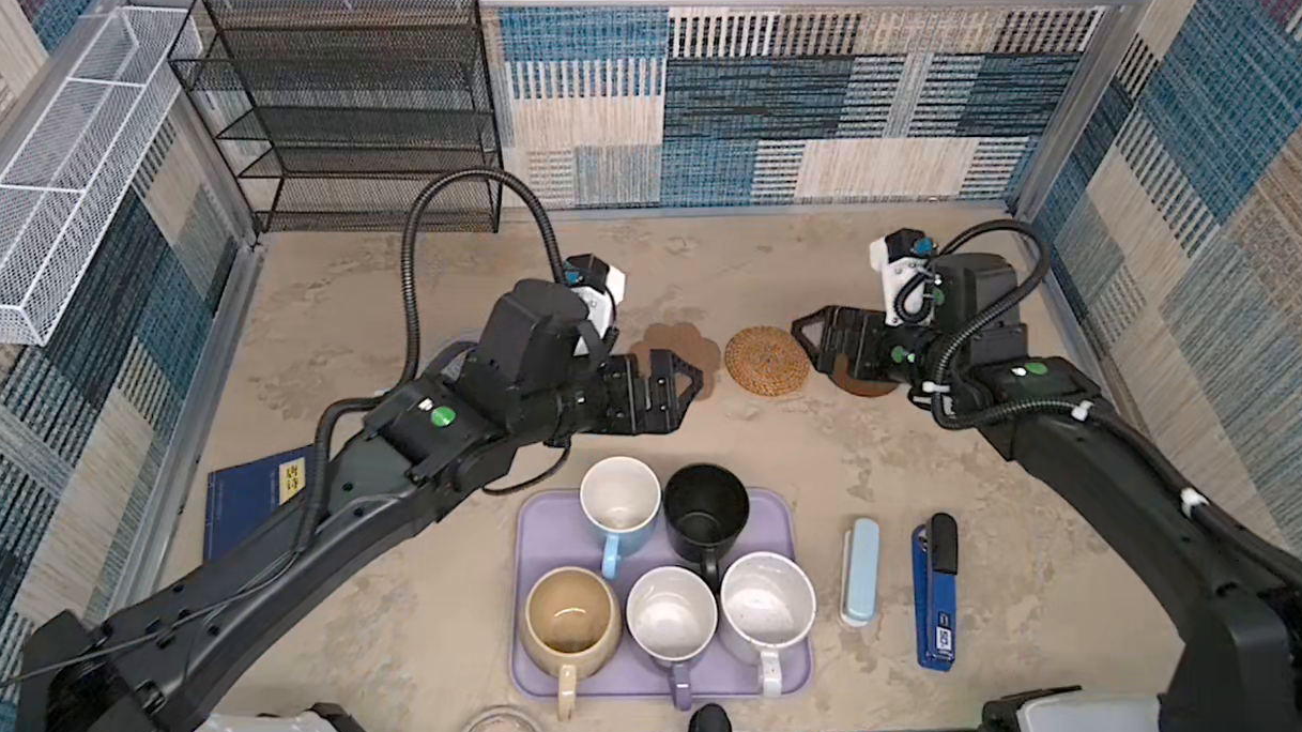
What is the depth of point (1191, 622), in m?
0.442
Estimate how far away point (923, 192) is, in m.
1.252
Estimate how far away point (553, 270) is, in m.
0.644
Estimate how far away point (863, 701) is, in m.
0.807
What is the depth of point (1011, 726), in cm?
66.8
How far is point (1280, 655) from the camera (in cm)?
41.7
